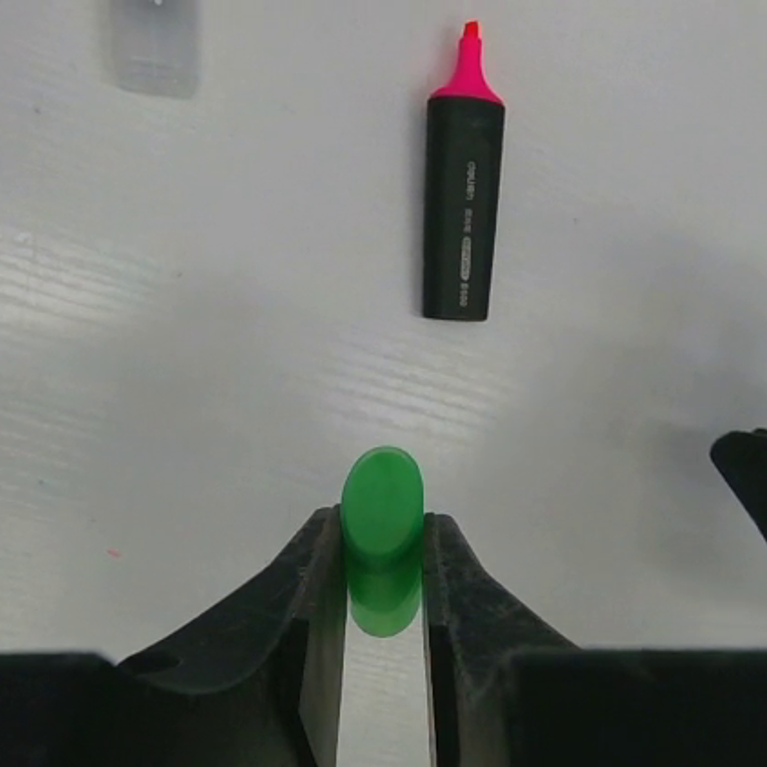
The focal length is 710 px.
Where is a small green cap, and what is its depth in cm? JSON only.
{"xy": [377, 518], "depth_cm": 13.1}
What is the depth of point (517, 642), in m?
0.08
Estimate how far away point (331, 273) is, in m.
0.24
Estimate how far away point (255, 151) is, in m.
0.23
